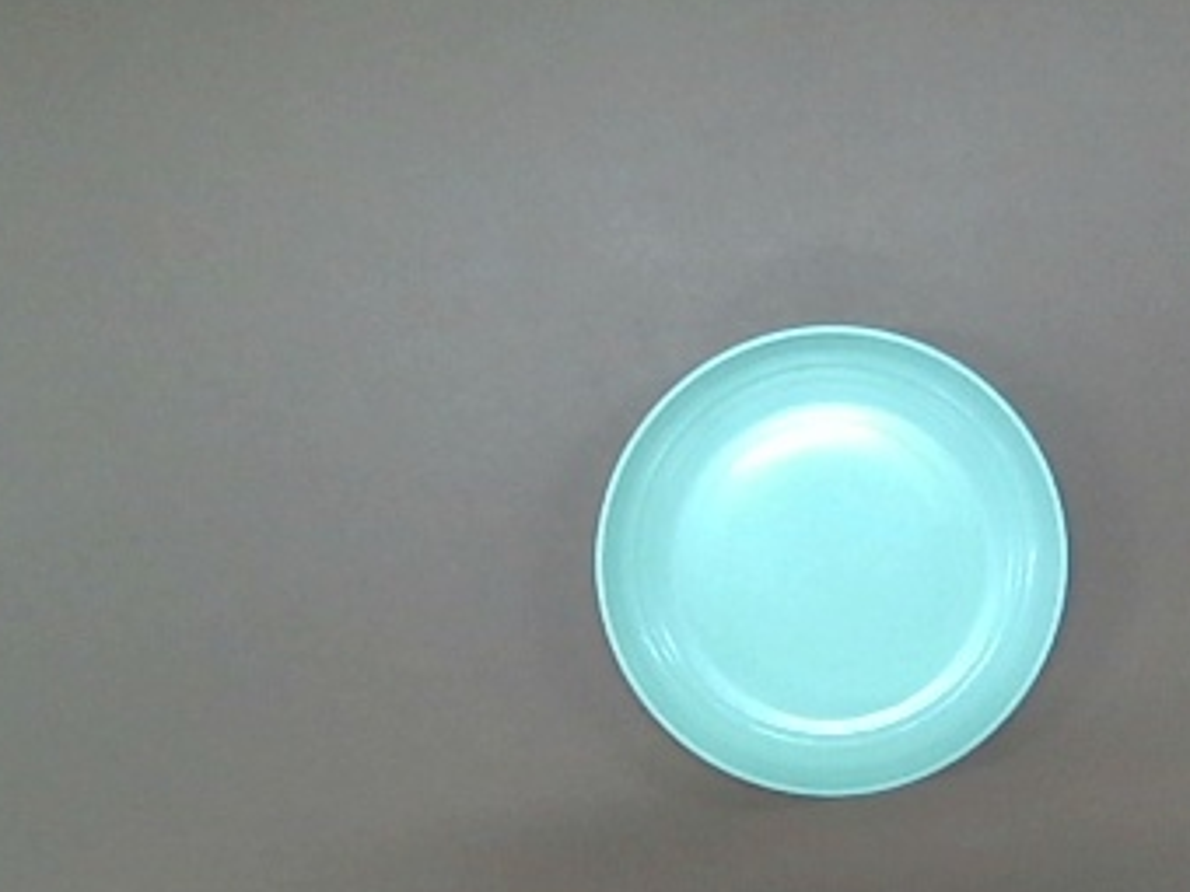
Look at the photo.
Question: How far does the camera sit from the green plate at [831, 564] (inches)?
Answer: Approximately 23.1 inches.

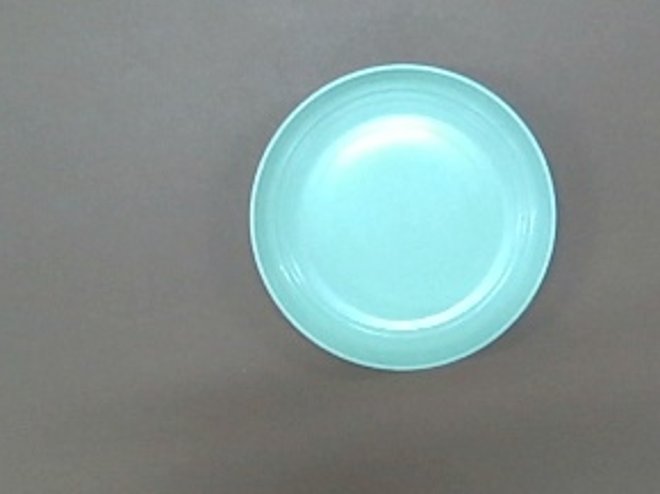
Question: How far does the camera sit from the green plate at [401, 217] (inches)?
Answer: Approximately 23.2 inches.

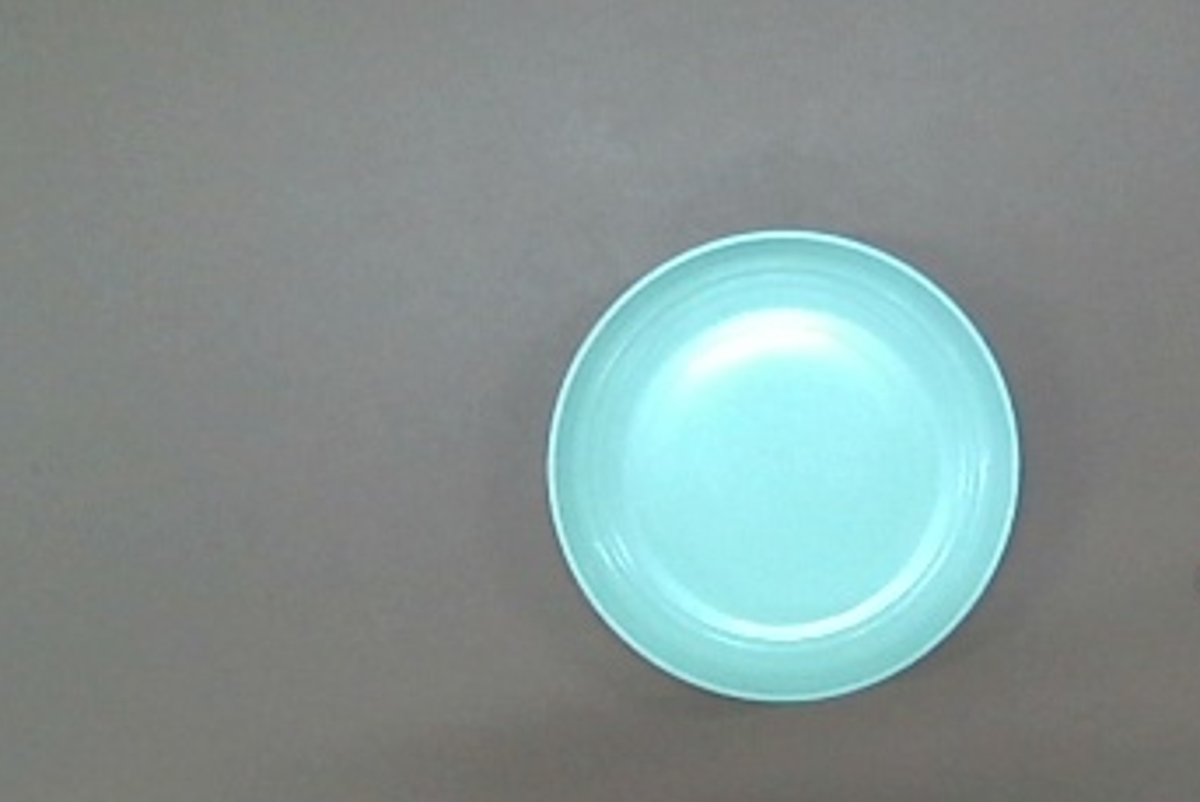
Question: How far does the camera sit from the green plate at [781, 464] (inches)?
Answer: Approximately 23.1 inches.

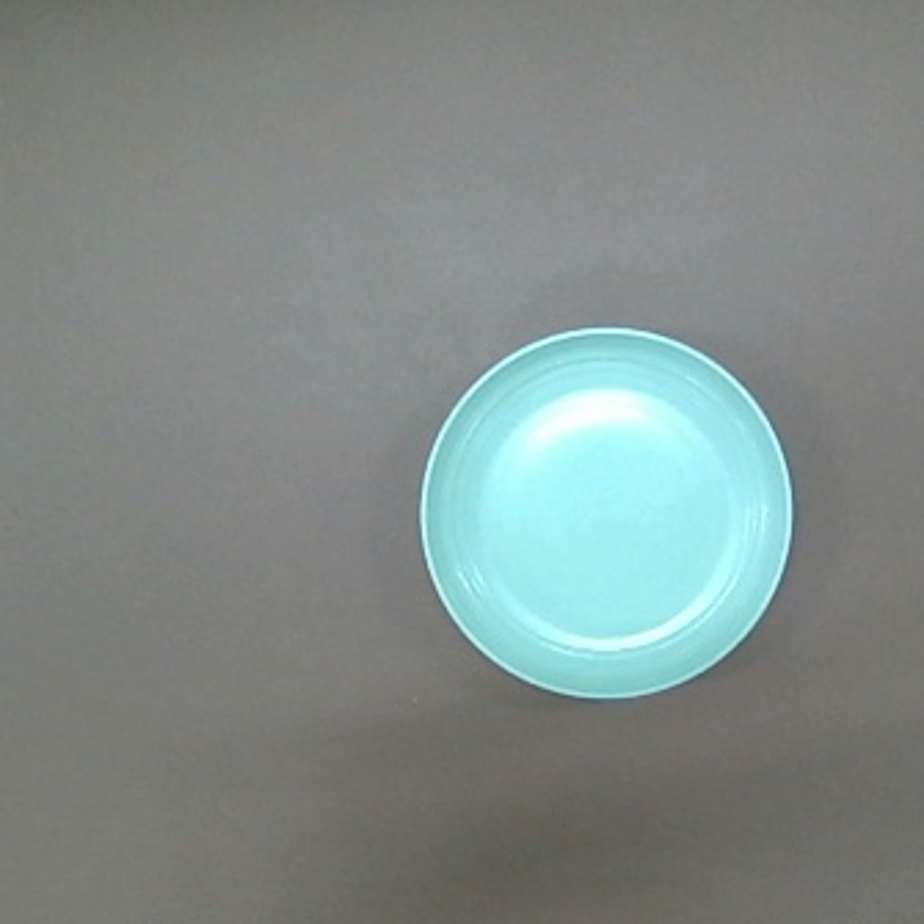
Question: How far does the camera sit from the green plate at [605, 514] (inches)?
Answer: Approximately 23.1 inches.

